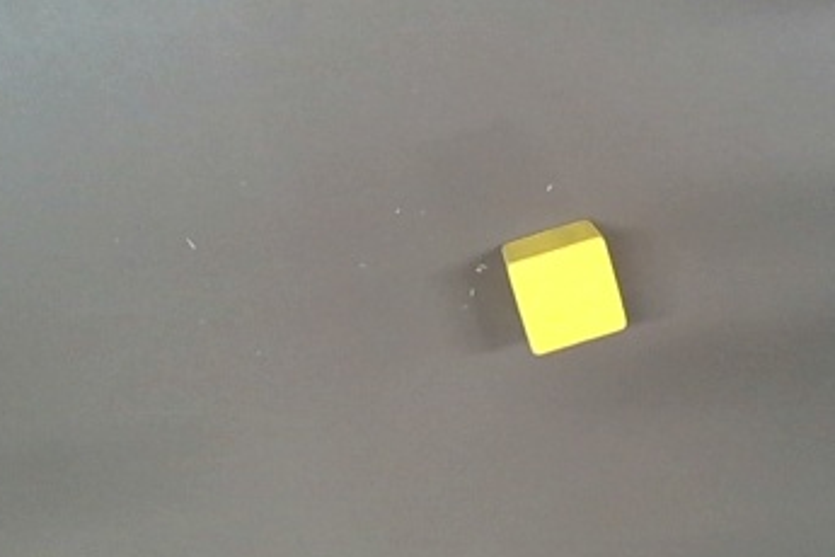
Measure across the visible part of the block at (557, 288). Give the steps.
True size ≈ 5.2 cm
Edge pixels: (513, 302), (615, 271)
Size in the image = √((615 - 513)² + (302 - 271)²) = 107 px
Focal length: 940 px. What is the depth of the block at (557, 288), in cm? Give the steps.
Distance = focal length · true size / size in the image = 940 · 5.2 / 107 = 45.7 cm
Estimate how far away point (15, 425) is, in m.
0.52
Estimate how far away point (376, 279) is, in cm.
50.2
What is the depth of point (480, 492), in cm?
53.5
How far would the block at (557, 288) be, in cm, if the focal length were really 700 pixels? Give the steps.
Distance = focal length · true size / size in the image = 700 · 5.2 / 107 = 34.0 cm
